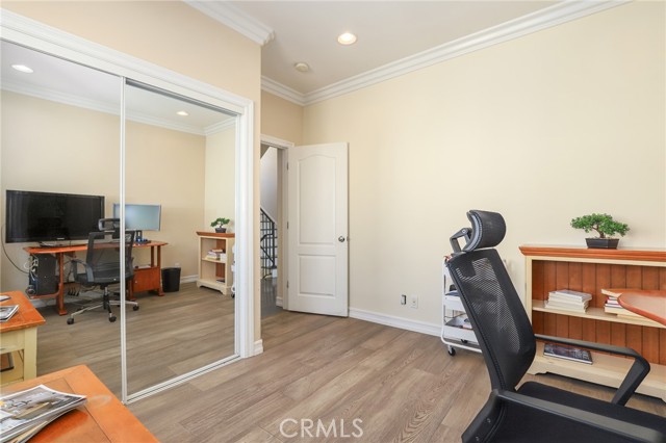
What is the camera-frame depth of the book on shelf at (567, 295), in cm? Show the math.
Edge pixels: (548, 293), (591, 297)
Real size parallel to the image plane: about 33.2 cm
Size in pixels = sqrt((591 - 548)^2 + (297 - 293)^2) = 43 px
Focal length: about 300 px
Depth = focal length * real size / size in pixels = 300 * 33.2 / 43 = 231.6 cm
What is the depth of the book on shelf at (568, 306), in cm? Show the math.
Edge pixels: (544, 305), (586, 308)
Real size parallel to the image plane: about 32.2 cm
Size in pixels = sqrt((586 - 544)^2 + (308 - 305)^2) = 42 px
Depth = focal length * real size / size in pixels = 300 * 32.2 / 42 = 230.0 cm
